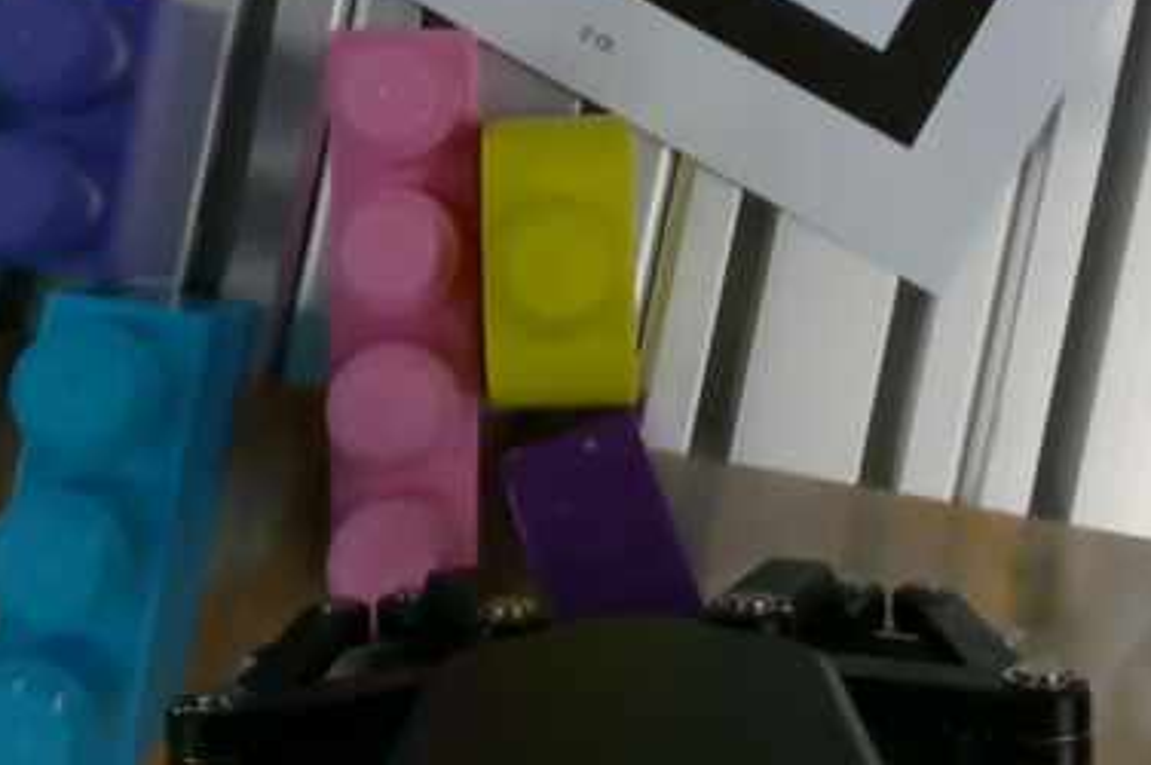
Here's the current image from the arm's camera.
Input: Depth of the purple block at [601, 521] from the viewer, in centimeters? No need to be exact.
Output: 28 cm
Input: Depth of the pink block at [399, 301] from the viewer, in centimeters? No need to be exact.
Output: 28 cm
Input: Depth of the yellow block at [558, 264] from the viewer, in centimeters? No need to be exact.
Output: 26 cm
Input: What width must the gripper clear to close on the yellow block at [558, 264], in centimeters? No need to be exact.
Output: 3 cm
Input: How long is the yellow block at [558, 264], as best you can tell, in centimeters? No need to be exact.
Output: 6 cm
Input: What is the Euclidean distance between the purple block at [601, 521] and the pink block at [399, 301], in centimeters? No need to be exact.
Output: 6 cm
